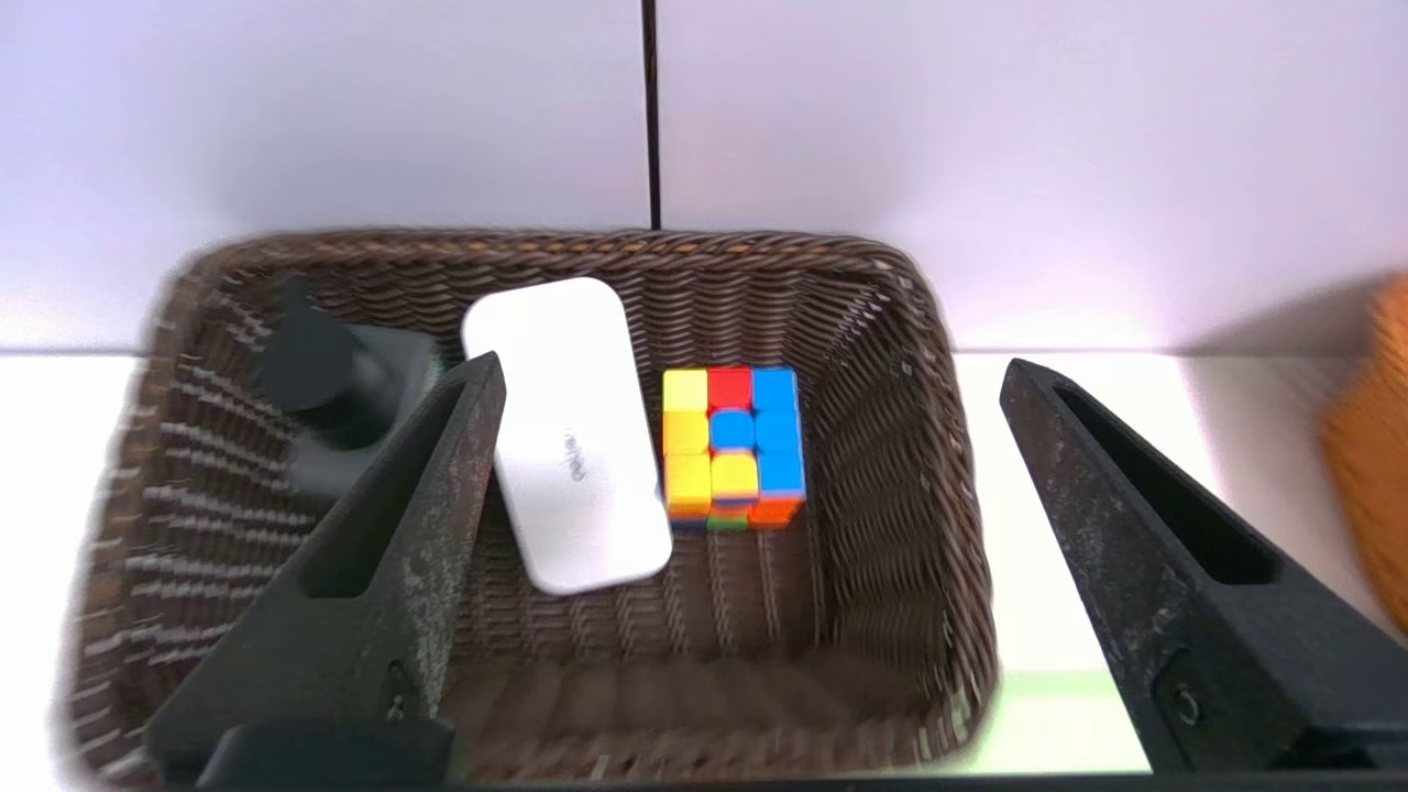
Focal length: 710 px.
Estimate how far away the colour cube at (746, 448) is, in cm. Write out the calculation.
Actual size ≈ 5.7 cm
Endpoints: (663, 450), (801, 447)
Apparent size = sqrt((801 - 663)^2 + (450 - 447)^2) = 138 px
Depth = focal length * actual size / apparent size = 710 * 5.7 / 138 = 29.3 cm
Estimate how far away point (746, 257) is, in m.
0.282
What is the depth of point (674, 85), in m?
0.223
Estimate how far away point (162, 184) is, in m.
0.260
